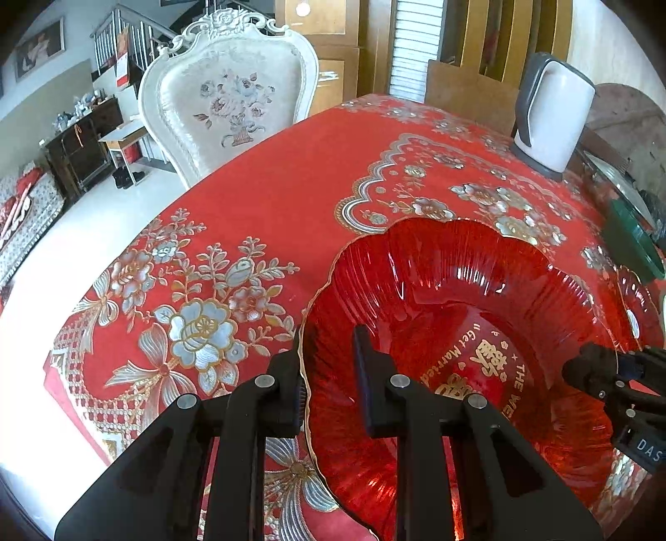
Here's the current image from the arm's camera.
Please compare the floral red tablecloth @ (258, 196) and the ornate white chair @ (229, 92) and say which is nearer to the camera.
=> The floral red tablecloth.
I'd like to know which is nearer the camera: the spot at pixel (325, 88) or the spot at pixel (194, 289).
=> The spot at pixel (194, 289).
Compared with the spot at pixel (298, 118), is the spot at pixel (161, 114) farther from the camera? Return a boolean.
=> False
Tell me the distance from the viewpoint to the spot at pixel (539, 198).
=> 0.276 m.
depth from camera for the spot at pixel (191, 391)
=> 0.124 m.
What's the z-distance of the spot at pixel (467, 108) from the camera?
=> 0.724 m.
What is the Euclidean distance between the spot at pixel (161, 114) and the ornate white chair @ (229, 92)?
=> 0.179 m.
